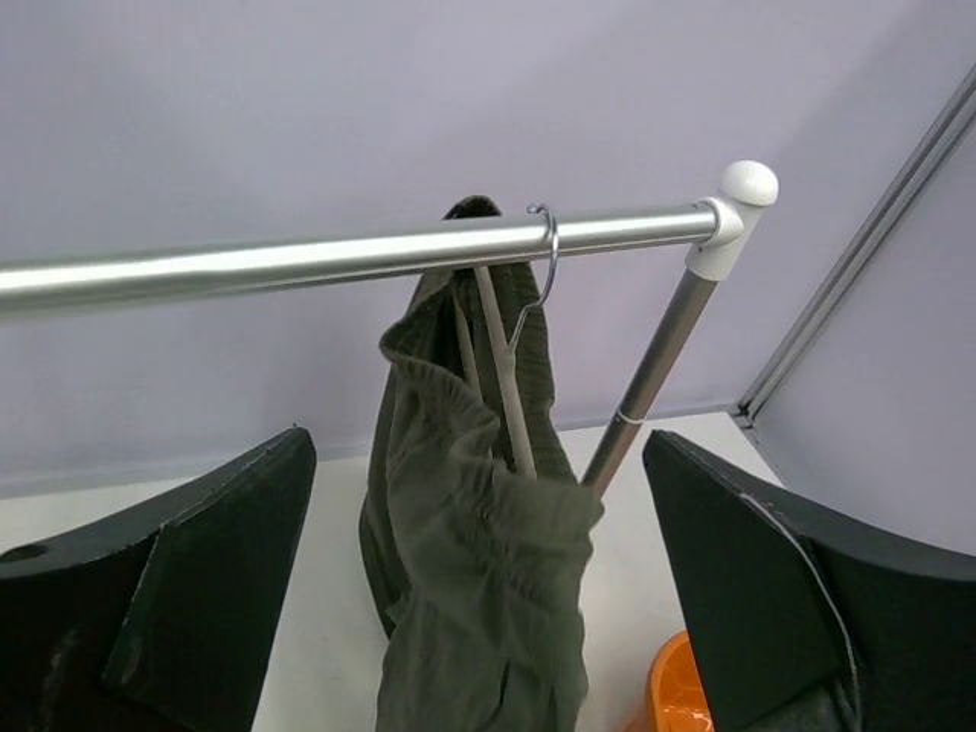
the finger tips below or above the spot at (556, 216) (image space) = below
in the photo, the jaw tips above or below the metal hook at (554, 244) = below
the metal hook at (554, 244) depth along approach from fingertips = 4.6 in
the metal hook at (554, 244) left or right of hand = right
